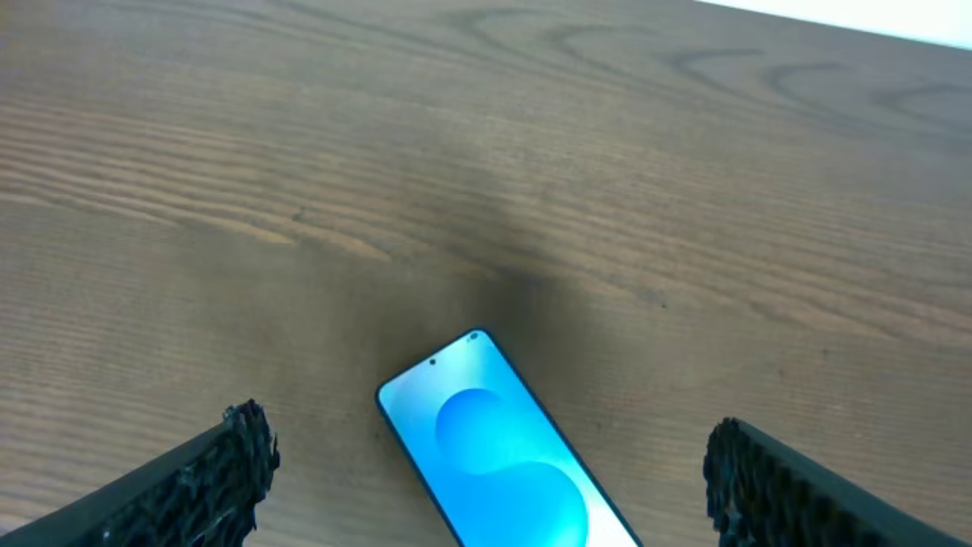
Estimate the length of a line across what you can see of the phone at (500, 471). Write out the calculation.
True size ≈ 7.3 cm
Endpoints: (442, 514), (558, 430)
Size in pixels = √((558 − 442)² + (514 − 430)²) = 143 px
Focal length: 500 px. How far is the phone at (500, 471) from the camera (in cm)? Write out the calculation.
Distance from the camera = focal length × true size ÷ size in pixels = 500 × 7.3 ÷ 143 = 25.5 cm
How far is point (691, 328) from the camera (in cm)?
31.5
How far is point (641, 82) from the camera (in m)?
0.424
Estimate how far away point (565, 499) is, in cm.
25.2
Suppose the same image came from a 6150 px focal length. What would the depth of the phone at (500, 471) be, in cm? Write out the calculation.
Distance from the camera = focal length × true size ÷ size in pixels = 6150 × 7.3 ÷ 143 = 314.0 cm
